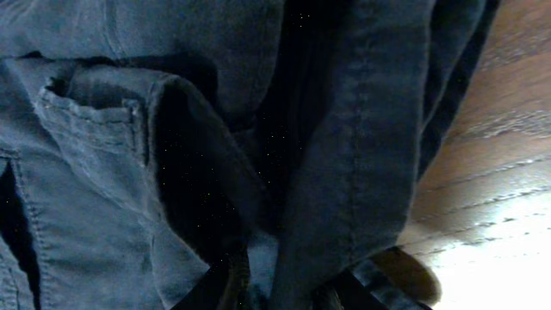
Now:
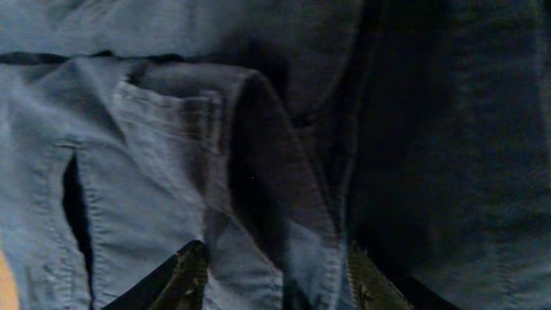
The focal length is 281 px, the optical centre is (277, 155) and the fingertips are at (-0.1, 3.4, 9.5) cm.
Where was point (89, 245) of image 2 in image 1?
[35, 263]
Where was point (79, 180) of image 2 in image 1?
[17, 193]
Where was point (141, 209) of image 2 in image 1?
[88, 221]
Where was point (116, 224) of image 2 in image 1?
[62, 238]
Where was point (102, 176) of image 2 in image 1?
[41, 188]
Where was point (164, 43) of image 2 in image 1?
[88, 44]
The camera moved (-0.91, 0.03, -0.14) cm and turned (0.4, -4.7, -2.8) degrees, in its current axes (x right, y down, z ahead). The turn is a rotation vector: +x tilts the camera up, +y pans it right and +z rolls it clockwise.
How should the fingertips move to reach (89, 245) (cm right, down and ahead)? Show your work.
In image 1: (35, 263)
Lens distortion: small
With the camera's turn undone = (35, 263) rotated by (-0.4, 4.7, 2.8) degrees = (67, 248)
Parallax in x = 67 - 89 = -22 px
Pixels from centre = 67 - 277 = -210 px
Depth = (focal length * move right - pixels from centre * move ahead) / parallax = (281 * (-0.91) - (-210) * (-0.14)) / (-22) = (-255.71 - 29.4) / (-22) = -285.11 / (-22) = 13.0 cm
Right of the camera = (x - centre x) * depth / focal length = (89 - 277) * 13.0 / 281 = -8.7 cm
Down from the camera = (y - centre y) * depth / focal length = (245 - 155) * 13.0 / 281 = 4.2 cm
From the fingertips = (right, down, depth) - fingertips = (-8.7, 4.2, 13.0) - (-0.1, 3.4, 9.5) = (-8.6, 0.8, 3.5) cm
If I closed now, would that point be between the fingertips? no
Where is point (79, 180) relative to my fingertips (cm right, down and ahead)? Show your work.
In image 1: (17, 193)
Lens distortion: small
With the camera's turn undone = (17, 193) rotated by (-0.4, 4.7, 2.8) degrees = (55, 181)
Parallax in x = 55 - 79 = -24 px
Pixels from centre = 55 - 277 = -222 px
Depth = (focal length * move right - pixels from centre * move ahead) / parallax = (281 * (-0.91) - (-222) * (-0.14)) / (-24) = (-255.71 - 31.08) / (-24) = -286.79 / (-24) = 11.9 cm
Right of the camera = (x - centre x) * depth / focal length = (79 - 277) * 11.9 / 281 = -8.4 cm
Down from the camera = (y - centre y) * depth / focal length = (180 - 155) * 11.9 / 281 = 1.1 cm
From the fingertips = (right, down, depth) - fingertips = (-8.4, 1.1, 11.9) - (-0.1, 3.4, 9.5) = (-8.3, -2.3, 2.4) cm
If I closed now, would that point be between the fingertips? no
